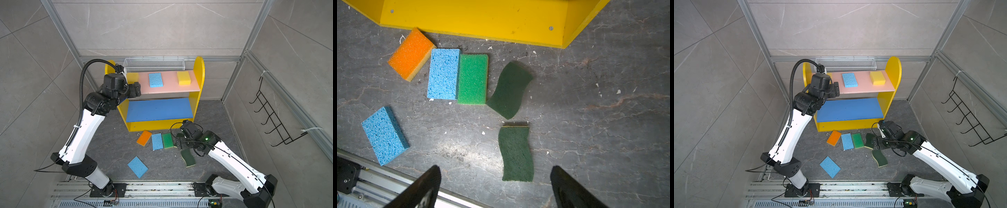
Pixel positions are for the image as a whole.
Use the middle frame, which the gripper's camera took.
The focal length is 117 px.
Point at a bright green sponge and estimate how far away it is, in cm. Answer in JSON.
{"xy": [472, 79], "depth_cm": 27.8}
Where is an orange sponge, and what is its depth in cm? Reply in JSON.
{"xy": [411, 54], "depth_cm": 30.0}
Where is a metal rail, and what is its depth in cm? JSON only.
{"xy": [382, 180], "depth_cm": 30.8}
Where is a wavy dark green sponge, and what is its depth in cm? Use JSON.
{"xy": [516, 153], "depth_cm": 25.8}
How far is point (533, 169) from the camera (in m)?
0.253
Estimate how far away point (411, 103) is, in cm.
31.3
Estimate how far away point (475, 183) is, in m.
0.284
